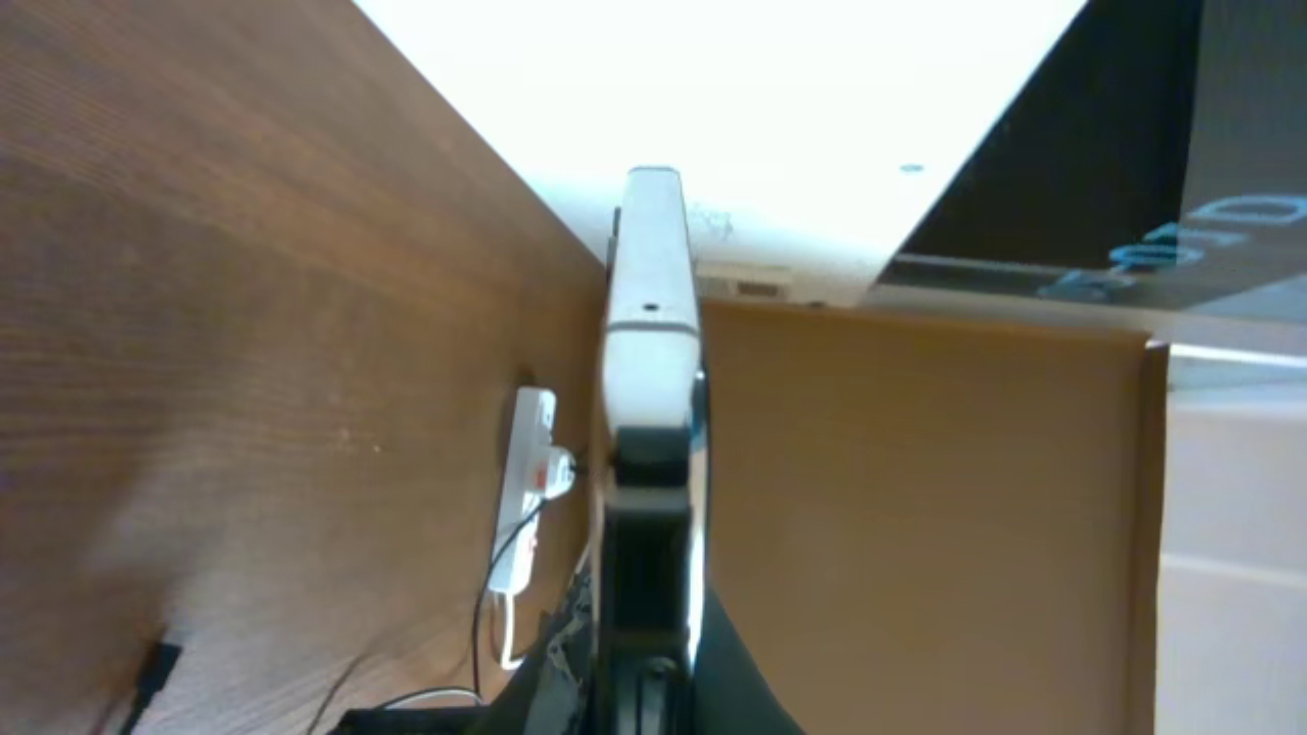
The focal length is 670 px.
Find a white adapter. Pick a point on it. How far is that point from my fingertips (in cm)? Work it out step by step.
Where the fingertips would meet: pixel (648, 603), depth: about 9.5 cm
White adapter: pixel (538, 468), depth: about 64.8 cm
Ahead = object depth - fingertip depth = 64.8 - 9.5 = 55.3 cm
Right of the fingertips: about -11.3 cm
Down from the fingertips: about 6.4 cm
Straight-line distance = sqrt(ahead^2 + right^2 + down^2) = sqrt(55.3^2 + (-11.3)^2 + 6.4^2) = 56.8 cm
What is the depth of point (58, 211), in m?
0.231
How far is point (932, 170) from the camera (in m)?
0.521
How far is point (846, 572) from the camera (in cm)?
95.8
